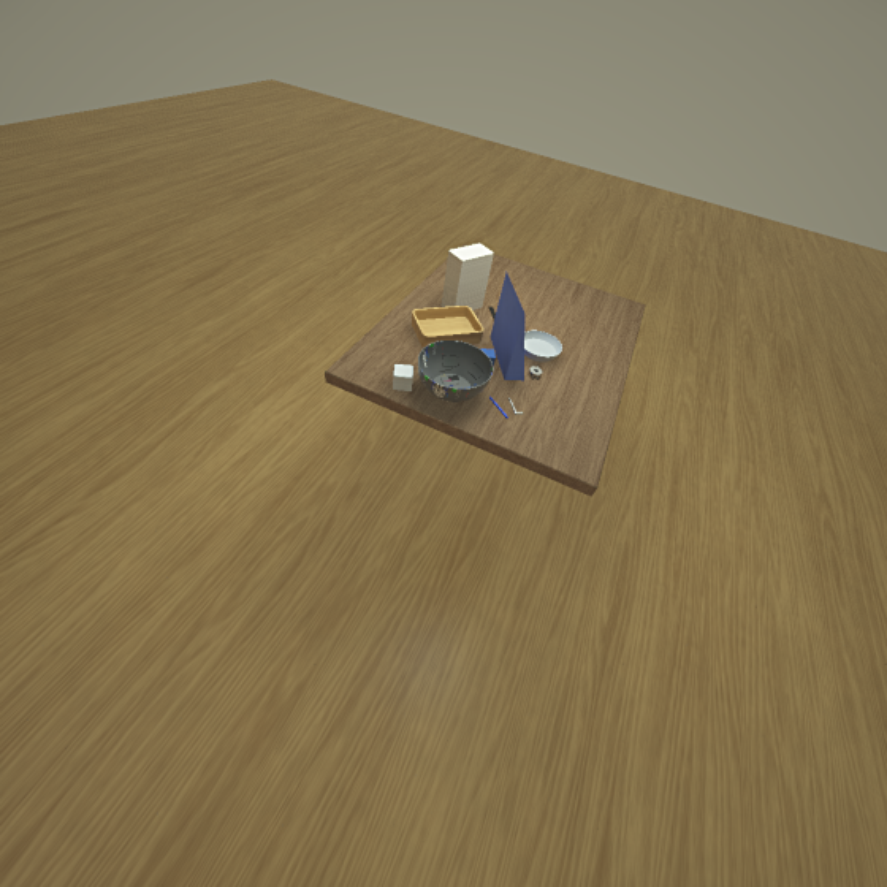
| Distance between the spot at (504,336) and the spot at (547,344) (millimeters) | 151mm |
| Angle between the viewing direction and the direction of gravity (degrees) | 41° |
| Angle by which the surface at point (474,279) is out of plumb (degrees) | 0° |
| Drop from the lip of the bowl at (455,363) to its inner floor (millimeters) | 61mm |
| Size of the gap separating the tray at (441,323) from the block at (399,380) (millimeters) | 109mm |
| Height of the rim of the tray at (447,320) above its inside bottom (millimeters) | 27mm |
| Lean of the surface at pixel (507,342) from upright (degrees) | 1° |
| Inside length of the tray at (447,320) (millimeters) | 134mm |
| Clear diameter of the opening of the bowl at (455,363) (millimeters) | 141mm |
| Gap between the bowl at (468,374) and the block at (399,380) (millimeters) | 11mm |
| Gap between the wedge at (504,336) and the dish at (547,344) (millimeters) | 16mm |
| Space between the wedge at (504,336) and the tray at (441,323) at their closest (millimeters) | 25mm |
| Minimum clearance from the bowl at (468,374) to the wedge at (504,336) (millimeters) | 48mm |
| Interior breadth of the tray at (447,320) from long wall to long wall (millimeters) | 97mm |
